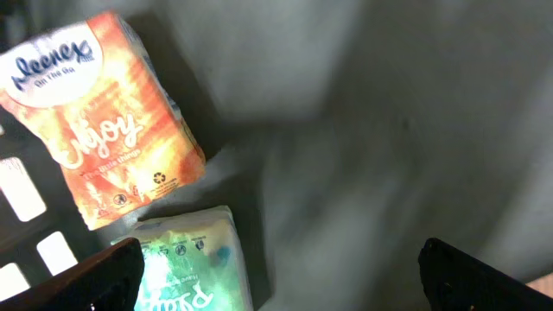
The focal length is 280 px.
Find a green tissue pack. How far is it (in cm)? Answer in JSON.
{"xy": [186, 263], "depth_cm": 12.5}
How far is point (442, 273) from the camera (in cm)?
8.2
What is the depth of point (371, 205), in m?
0.163
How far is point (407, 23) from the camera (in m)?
0.146
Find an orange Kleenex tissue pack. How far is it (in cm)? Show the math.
Pixel: (95, 112)
Opposite edges: (48, 34), (145, 204)
Span in pixels = sqrt((145 - 48)^2 + (204 - 34)^2) = 196 px
Physical span ≈ 7.3 cm
Distance from the camera = focal length * physical span / span in pixels = 280 * 7.3 / 196 = 10.4 cm
